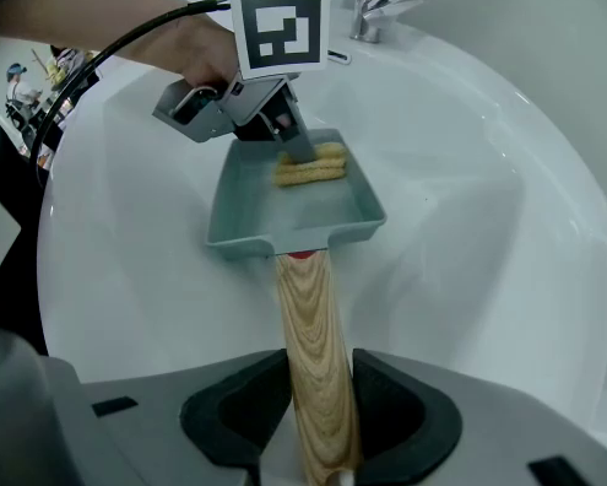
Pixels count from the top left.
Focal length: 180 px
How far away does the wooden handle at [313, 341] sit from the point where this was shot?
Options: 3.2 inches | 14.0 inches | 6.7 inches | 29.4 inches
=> 3.2 inches
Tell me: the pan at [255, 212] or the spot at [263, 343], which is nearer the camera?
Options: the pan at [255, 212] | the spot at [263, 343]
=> the spot at [263, 343]
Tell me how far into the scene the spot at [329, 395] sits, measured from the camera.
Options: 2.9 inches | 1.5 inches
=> 2.9 inches
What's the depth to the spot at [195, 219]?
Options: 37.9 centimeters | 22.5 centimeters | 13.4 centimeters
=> 22.5 centimeters
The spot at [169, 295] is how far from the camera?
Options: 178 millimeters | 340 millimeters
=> 178 millimeters
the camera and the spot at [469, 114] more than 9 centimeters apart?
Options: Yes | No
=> Yes
